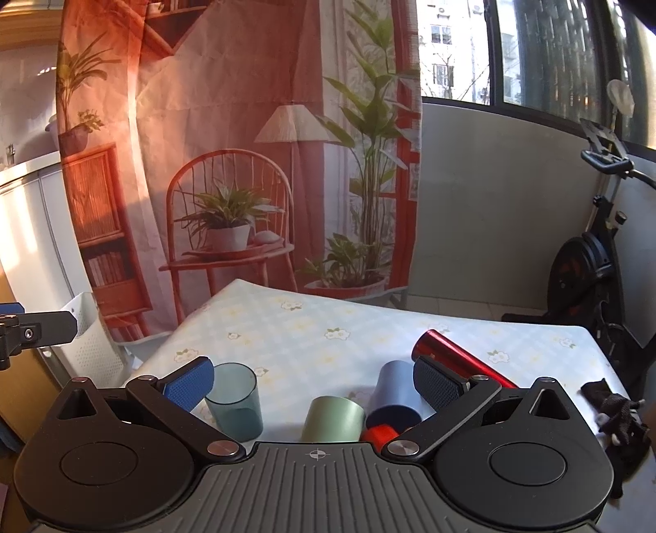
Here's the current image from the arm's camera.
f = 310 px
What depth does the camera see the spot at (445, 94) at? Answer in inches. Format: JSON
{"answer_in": 45.0}
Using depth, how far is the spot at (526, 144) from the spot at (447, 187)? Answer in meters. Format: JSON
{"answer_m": 0.462}
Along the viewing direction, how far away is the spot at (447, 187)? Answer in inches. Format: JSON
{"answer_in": 49.7}
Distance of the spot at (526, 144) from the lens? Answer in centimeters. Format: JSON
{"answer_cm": 104.4}
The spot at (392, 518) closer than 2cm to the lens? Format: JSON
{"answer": false}
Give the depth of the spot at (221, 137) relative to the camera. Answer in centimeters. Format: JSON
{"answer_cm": 78.3}
